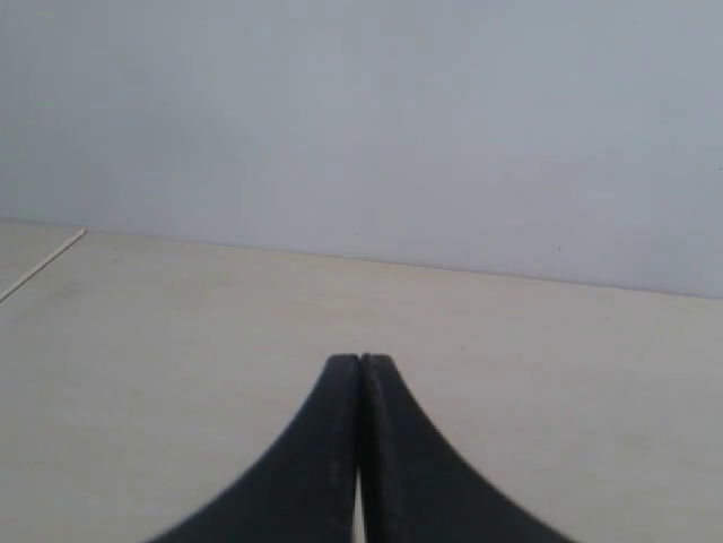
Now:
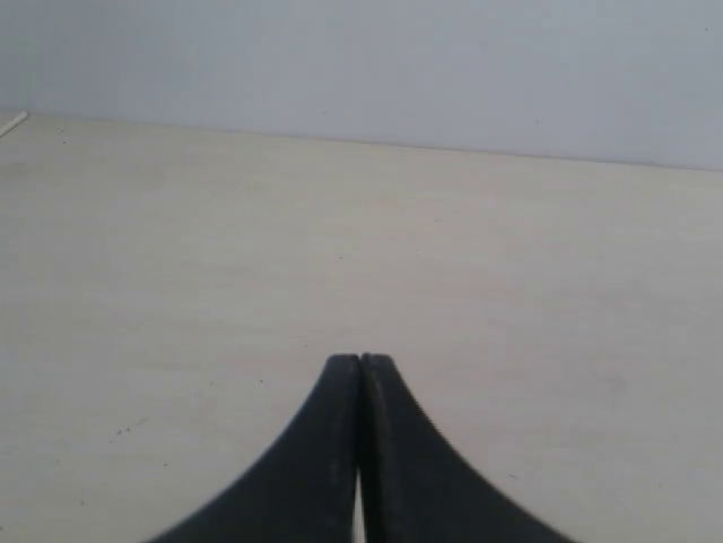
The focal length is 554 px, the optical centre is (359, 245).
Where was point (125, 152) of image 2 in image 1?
[169, 269]
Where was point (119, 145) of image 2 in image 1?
[163, 262]
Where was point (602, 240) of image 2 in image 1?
[624, 372]
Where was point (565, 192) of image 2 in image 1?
[585, 319]
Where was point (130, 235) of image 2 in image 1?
[169, 357]
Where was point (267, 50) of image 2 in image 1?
[303, 180]
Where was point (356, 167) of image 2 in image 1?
[382, 288]
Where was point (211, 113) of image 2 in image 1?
[249, 233]
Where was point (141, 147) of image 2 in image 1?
[183, 265]
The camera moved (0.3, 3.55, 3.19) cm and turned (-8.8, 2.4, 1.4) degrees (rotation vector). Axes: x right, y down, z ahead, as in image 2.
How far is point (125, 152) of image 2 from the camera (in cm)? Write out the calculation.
Match in image 1: (169, 269)
Lens distortion: small
Without the rotation = (169, 269) rotated by (8.8, -2.4, -1.4) degrees = (141, 188)
Disparity in y = 188 - 152 = 36 px
Pixels from centre = 188 - 245 = -57 px
Depth = (focal length · move down - pixels from centre · move ahead) / disparity = (554 · 3.55 - (-57) · 3.19) / 36 = (1966.7 - (-181.83)) / 36 = 2148.53 / 36 = 59.7 cm
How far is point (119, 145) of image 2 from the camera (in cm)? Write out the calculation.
Match in image 1: (163, 262)
Lens distortion: small
Without the rotation = (163, 262) rotated by (8.8, -2.4, -1.4) degrees = (135, 181)
Disparity in y = 181 - 145 = 36 px
Pixels from centre = 181 - 245 = -64 px
Depth = (focal length · move down - pixels from centre · move ahead) / disparity = (554 · 3.55 - (-64) · 3.19) / 36 = (1966.7 - (-204.16)) / 36 = 2170.86 / 36 = 60.3 cm
